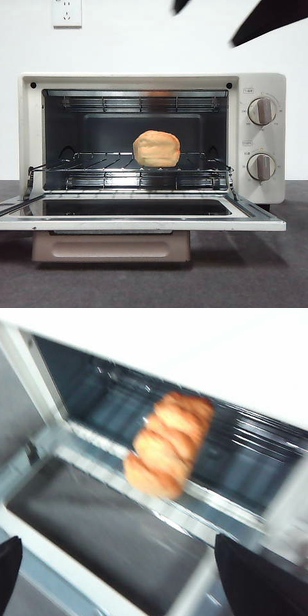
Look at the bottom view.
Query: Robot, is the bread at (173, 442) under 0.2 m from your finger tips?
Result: Yes
